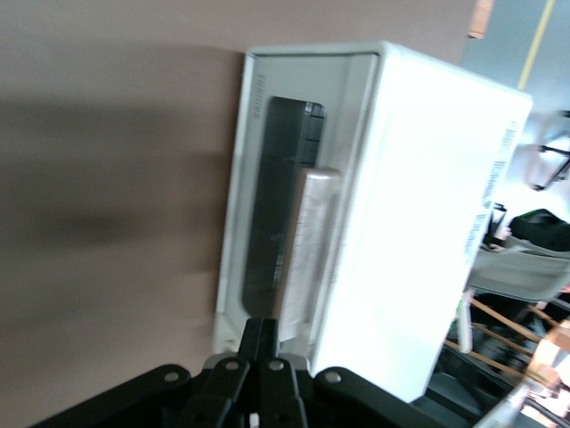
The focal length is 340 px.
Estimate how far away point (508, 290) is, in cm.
118.8
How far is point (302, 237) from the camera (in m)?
0.232
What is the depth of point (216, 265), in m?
0.431
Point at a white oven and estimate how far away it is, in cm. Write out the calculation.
Position in the image: (375, 147)
Endpoints: (313, 370), (397, 46)
Span in the image = sqrt((397 - 313)^2 + (370 - 46)^2) = 335 px
Actual span ≈ 23.7 cm
Distance from the camera = focal length * actual span / span in the image = 340 * 23.7 / 335 = 24.1 cm
